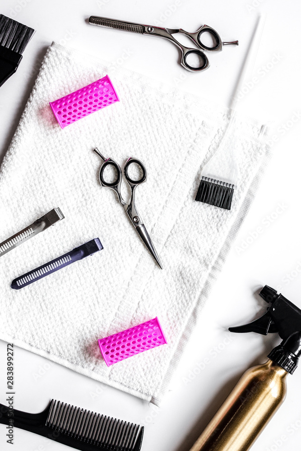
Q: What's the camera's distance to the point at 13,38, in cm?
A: Roughly 58.9 cm
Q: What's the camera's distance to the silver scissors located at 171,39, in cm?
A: Roughly 60.0 cm
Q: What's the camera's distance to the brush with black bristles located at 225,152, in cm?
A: Roughly 60.1 cm
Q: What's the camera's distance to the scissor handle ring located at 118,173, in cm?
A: Roughly 59.6 cm
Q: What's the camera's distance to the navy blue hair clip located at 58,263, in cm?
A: Roughly 59.4 cm
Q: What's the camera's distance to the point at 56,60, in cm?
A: Roughly 59.5 cm
